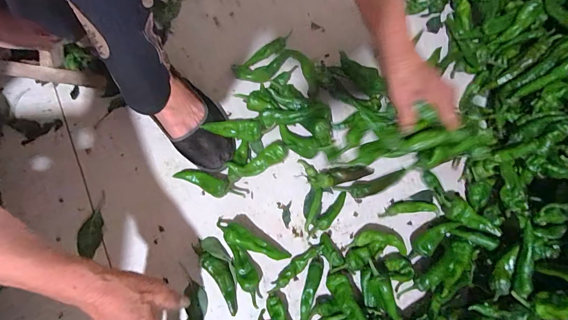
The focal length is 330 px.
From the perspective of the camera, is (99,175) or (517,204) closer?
(517,204)

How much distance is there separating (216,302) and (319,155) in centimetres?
26.3

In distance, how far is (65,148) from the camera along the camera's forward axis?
53.1cm

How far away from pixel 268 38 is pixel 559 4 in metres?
0.472

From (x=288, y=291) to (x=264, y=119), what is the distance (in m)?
0.258

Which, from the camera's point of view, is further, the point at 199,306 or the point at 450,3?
the point at 450,3

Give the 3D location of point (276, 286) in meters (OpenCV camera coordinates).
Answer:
(-0.010, 0.176, 0.443)

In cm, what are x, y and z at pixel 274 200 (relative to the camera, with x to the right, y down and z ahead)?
(-1.5, 6.4, 49.7)

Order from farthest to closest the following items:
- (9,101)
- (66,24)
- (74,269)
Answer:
1. (9,101)
2. (74,269)
3. (66,24)

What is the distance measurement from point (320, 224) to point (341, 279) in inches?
3.16

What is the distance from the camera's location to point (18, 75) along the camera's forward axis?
567mm

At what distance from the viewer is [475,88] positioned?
54.4cm

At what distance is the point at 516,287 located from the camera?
38.8 centimetres

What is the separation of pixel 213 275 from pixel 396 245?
262 millimetres

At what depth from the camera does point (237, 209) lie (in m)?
0.495

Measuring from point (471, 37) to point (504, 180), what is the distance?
26.1 cm

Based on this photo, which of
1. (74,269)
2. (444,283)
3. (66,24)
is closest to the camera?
(66,24)

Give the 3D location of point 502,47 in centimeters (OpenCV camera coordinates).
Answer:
(35.8, -18.3, 53.6)

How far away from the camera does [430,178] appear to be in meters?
0.499

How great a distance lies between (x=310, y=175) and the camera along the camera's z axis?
49.8cm

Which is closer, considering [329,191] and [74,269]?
[74,269]

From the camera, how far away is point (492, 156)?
0.456 metres

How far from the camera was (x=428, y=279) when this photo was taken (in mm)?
422
